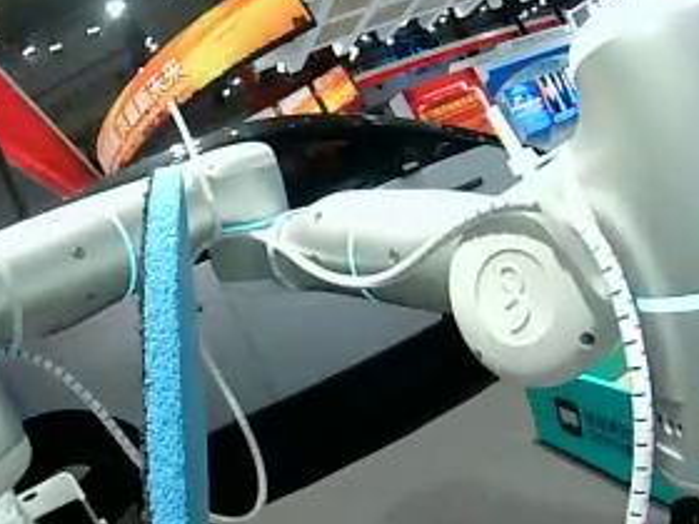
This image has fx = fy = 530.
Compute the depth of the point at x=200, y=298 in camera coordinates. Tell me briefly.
The camera is separated from the point at x=200, y=298 by 2.514 m.

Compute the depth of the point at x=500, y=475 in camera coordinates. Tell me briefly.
The camera is separated from the point at x=500, y=475 by 0.733 m.

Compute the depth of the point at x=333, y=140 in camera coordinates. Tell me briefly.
The camera is separated from the point at x=333, y=140 by 2.792 m.

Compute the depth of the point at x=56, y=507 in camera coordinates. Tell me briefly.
The camera is separated from the point at x=56, y=507 by 1.874 m.

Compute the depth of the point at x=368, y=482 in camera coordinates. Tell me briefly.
The camera is separated from the point at x=368, y=482 by 0.876 m.

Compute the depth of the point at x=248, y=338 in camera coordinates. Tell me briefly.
The camera is separated from the point at x=248, y=338 by 2.587 m.

